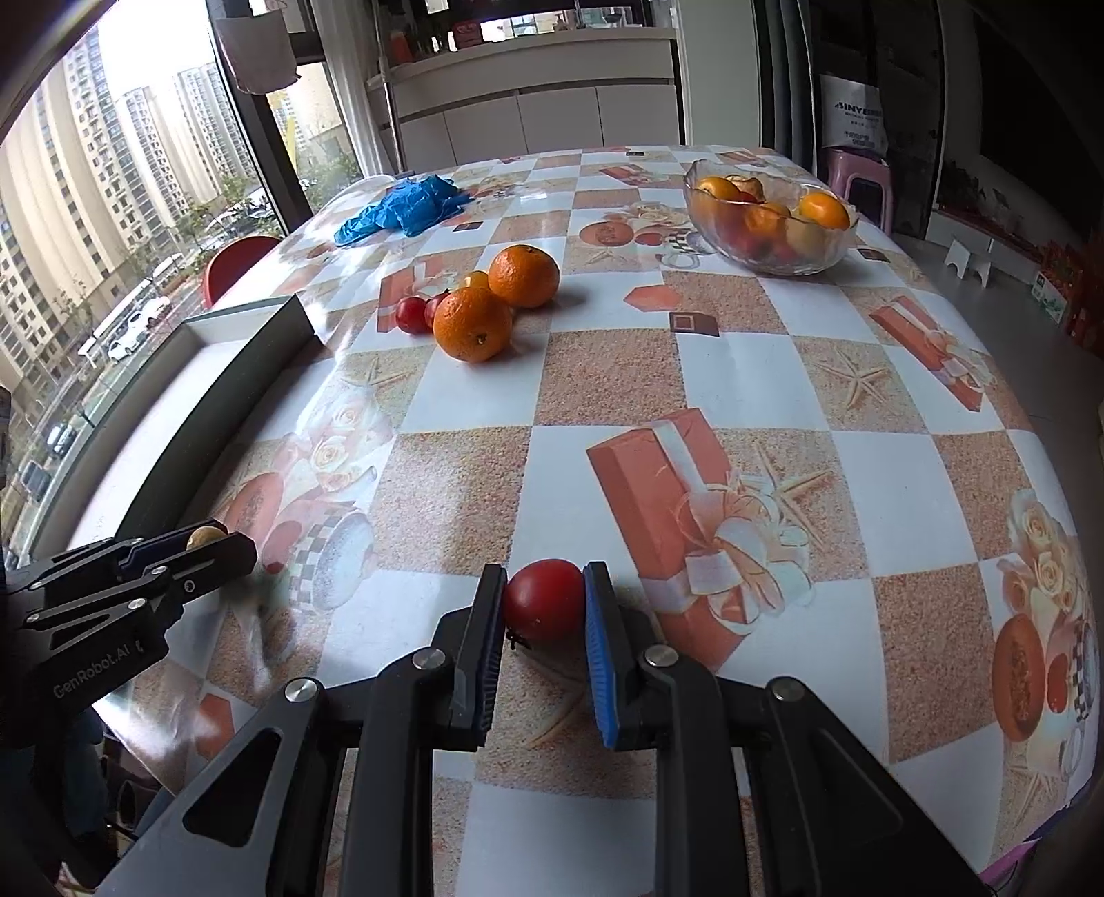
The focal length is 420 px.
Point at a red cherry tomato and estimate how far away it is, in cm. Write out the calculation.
Pixel: (544, 599)
Endpoints: (544, 559), (544, 644)
Apparent size = 644 − 559 = 85 px
True size ≈ 2.3 cm
Depth = focal length × true size / apparent size = 420 × 2.3 / 85 = 11.4 cm
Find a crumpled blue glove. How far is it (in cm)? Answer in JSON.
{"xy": [401, 208], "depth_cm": 34.3}
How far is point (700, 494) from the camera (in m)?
0.14
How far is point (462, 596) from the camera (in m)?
0.13
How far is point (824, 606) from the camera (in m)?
0.11
